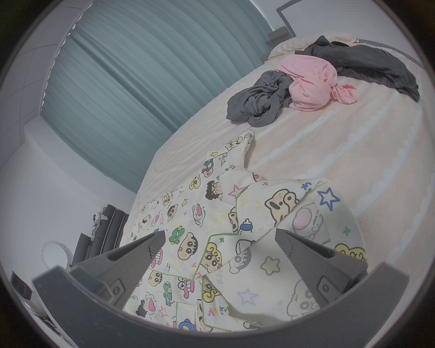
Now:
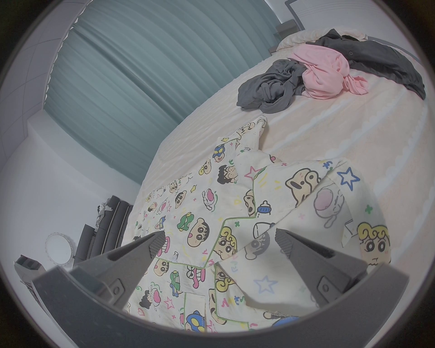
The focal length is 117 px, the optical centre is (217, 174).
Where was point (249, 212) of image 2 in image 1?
[233, 229]
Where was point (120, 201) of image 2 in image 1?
[115, 211]
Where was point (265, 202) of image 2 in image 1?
[247, 220]
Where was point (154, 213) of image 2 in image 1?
[148, 225]
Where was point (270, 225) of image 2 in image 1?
[251, 242]
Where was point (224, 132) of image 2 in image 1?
[214, 145]
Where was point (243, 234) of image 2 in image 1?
[227, 250]
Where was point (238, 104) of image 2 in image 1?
[227, 117]
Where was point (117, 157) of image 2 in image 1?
[112, 165]
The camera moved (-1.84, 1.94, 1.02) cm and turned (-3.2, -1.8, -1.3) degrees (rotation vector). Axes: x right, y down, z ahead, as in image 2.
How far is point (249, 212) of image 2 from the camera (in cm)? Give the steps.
Same point in image 1: (233, 229)
Lens distortion: small
Corrected for the turn = (233, 229) rotated by (3.2, 1.8, 1.3) degrees = (235, 222)
Disparity in x = 235 - 249 = -14 px
Pixels from centre = 235 - 217 = 18 px
Depth = (focal length * move right - pixels from centre * move ahead) / disparity = (117 * (-1.84) - 18 * 1.02) / (-14) = (-215.28 - 18.36) / (-14) = -233.64 / (-14) = 16.7 cm
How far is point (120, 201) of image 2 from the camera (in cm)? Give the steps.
Same point in image 1: (115, 211)
Lens distortion: too large to triangulate
Estimated depth ~ 165.2 cm
